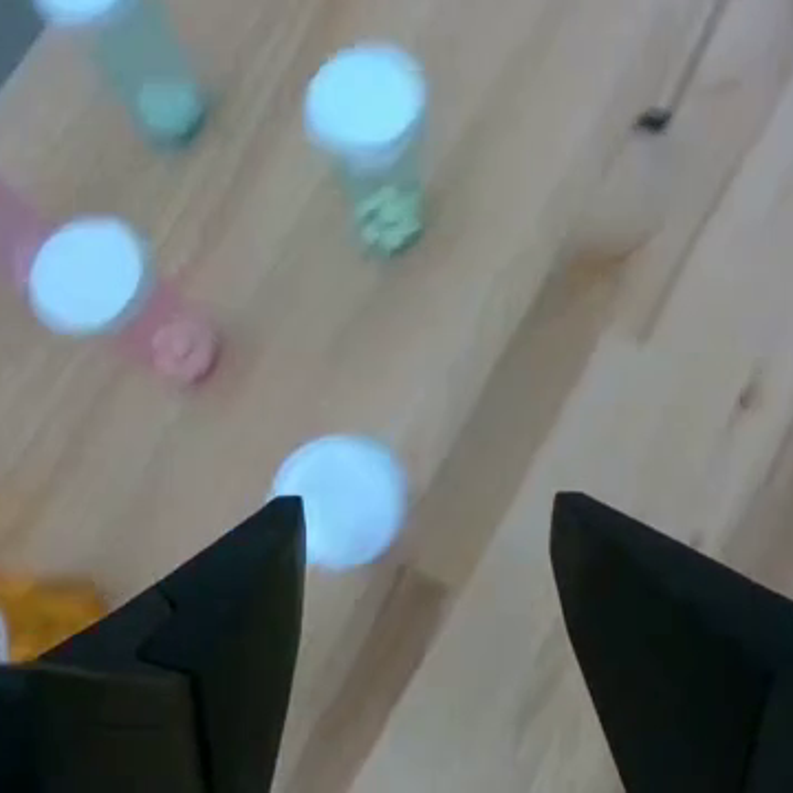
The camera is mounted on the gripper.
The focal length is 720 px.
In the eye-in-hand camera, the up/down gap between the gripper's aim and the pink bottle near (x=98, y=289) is 2.6 centimeters up.
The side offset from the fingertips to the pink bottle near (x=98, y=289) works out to 6.8 centimeters left.
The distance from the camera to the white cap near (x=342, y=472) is 14.1 centimeters.
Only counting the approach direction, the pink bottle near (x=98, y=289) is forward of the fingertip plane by 5.8 centimeters.
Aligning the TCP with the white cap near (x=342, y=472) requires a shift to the left.
